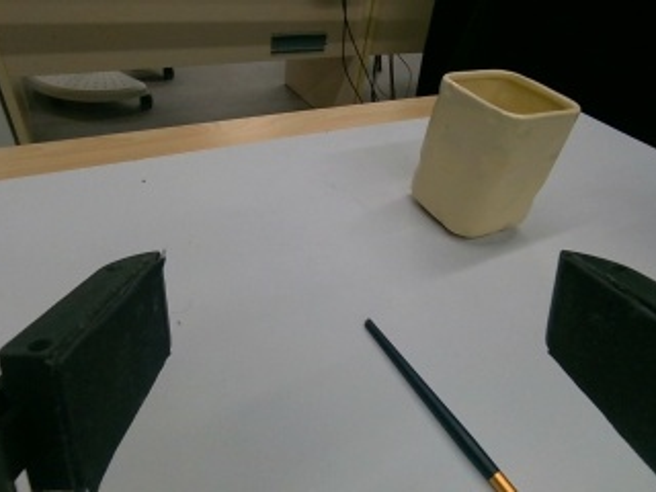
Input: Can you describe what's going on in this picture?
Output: Two dark gripper fingers reach in from either side over a pale tabletop with a wooden edge. A cream, squarish cup stands towards the back right, and a slim dark stick lies between the fingers. Behind the table are more furniture, some hanging cables and a grey floor.
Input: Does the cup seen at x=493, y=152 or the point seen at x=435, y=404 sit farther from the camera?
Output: the cup
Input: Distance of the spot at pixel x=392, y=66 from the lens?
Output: about 192.6 cm
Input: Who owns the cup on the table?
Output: I can't tell from the photo.
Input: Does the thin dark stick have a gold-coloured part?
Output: Yes, there is a gold-coloured section on it near the bottom of the photo.
